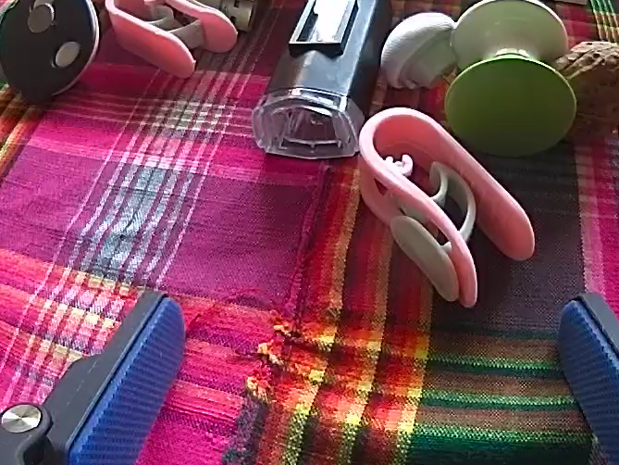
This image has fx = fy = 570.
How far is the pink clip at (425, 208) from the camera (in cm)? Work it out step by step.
Actual size ~ 2.6 cm
Edge pixels: (393, 236), (479, 163)
Size in pixels = sqrt((479 - 393)**2 + (236 - 163)**2) = 113 px
Depth = focal length * actual size / size in pixels = 570 * 2.6 / 113 = 13.1 cm
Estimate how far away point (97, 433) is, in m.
0.07
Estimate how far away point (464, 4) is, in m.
0.20
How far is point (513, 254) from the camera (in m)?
0.13
